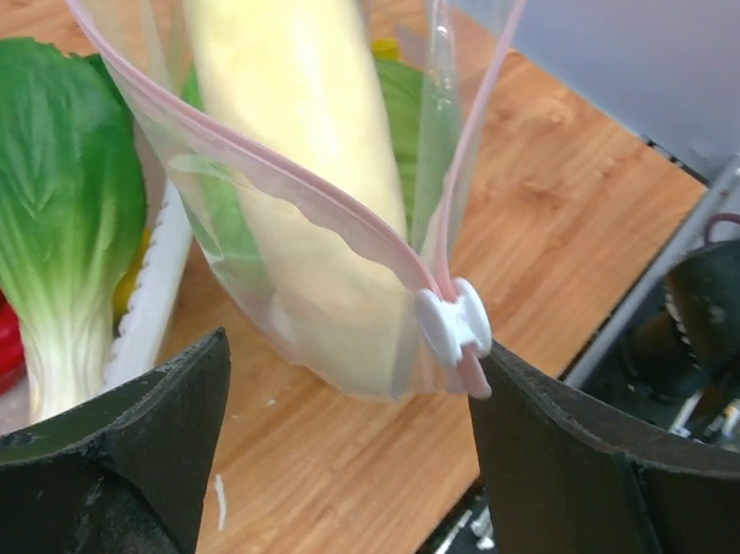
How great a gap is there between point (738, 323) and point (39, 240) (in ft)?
1.276

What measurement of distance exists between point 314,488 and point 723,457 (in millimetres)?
308

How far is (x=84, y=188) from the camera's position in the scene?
0.849 feet

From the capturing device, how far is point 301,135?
0.500ft

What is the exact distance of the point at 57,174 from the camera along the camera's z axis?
253 mm

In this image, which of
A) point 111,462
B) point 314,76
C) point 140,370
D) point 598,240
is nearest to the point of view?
point 111,462

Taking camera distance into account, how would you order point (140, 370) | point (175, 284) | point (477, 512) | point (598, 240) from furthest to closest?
1. point (598, 240)
2. point (477, 512)
3. point (175, 284)
4. point (140, 370)

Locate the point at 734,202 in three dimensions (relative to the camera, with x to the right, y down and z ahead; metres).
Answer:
(0.382, -0.078, 0.554)

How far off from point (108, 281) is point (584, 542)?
27.9cm

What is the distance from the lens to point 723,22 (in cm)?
53.1

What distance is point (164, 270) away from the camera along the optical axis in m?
0.237

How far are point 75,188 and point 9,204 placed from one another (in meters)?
0.034

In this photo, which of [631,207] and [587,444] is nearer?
[587,444]

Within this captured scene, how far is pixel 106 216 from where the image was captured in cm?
27.1

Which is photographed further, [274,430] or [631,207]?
[631,207]

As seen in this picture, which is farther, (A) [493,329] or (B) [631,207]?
(B) [631,207]

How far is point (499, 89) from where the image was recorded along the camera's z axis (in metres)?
0.572

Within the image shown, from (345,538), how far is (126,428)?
29.2 centimetres

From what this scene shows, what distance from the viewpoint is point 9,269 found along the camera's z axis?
0.262 meters

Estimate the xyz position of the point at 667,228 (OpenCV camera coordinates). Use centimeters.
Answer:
(29.0, -4.7, 51.5)

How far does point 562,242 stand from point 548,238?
14 mm

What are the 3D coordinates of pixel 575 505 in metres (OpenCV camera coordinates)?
(0.032, 0.035, 0.081)

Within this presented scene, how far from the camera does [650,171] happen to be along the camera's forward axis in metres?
0.552
